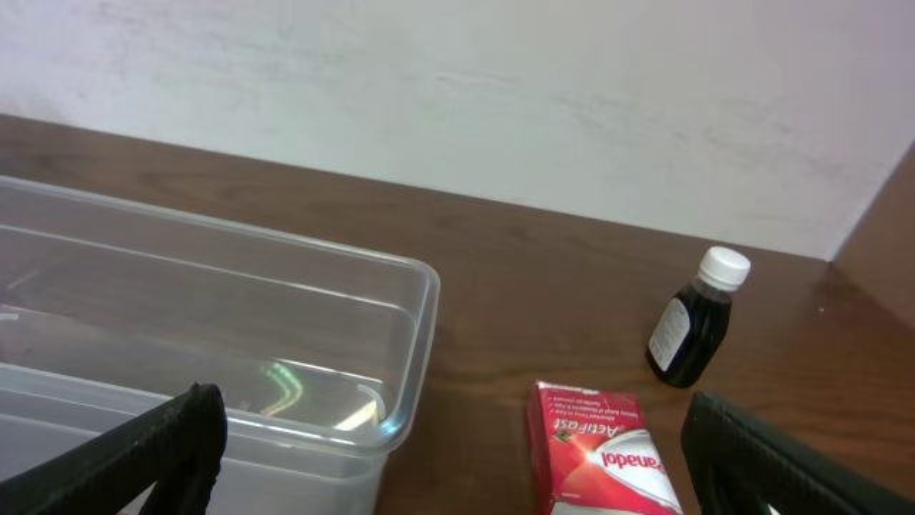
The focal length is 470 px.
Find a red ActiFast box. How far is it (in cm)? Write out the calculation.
Location: (598, 469)
Endpoints: (532, 448), (655, 448)
Span in pixels = 655 − 532 = 123 px
Physical span ≈ 6.9 cm
Depth = focal length × physical span ÷ span in pixels = 470 × 6.9 ÷ 123 = 26.4 cm
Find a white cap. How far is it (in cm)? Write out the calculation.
Location: (725, 265)
Endpoints: (715, 286), (733, 250)
Span in pixels = √((733 − 715)² + (286 − 250)²) = 40 px
Physical span ≈ 2.9 cm
Depth = focal length × physical span ÷ span in pixels = 470 × 2.9 ÷ 40 = 34.1 cm
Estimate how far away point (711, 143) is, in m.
0.571
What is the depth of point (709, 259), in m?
0.334
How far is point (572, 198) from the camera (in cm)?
61.2
